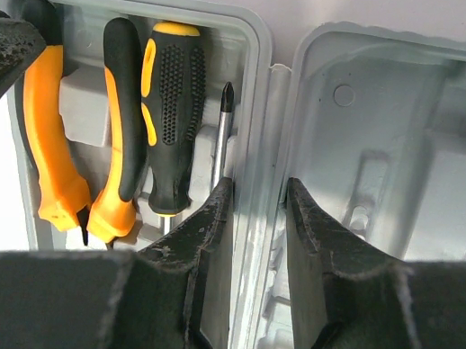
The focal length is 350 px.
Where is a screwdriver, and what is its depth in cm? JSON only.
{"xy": [174, 63], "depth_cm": 12.8}
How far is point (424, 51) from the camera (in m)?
0.12
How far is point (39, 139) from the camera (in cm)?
15.3
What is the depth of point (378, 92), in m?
0.13
